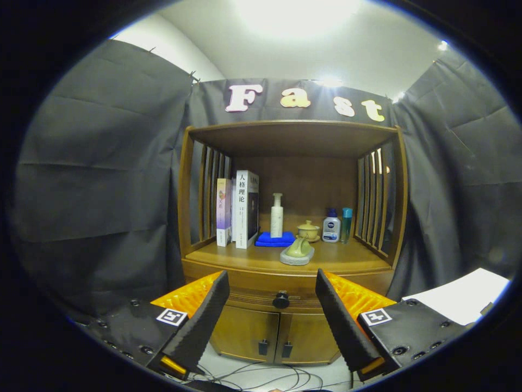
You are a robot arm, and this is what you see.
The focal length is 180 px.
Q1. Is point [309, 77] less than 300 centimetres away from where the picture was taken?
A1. yes

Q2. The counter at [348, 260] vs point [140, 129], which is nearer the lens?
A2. the counter at [348, 260]

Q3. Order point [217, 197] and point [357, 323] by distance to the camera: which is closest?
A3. point [357, 323]

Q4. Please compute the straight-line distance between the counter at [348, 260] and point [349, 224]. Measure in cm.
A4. 19.1 centimetres

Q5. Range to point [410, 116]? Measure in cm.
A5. 95.9 centimetres

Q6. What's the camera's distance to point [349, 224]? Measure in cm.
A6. 54.7 centimetres

